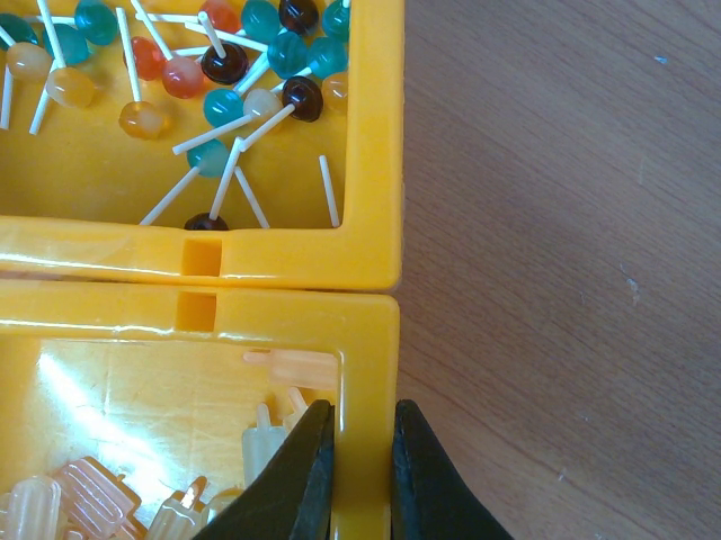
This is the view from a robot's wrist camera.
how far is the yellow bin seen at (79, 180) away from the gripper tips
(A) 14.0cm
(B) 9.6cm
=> A
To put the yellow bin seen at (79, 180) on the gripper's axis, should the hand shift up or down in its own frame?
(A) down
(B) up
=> B
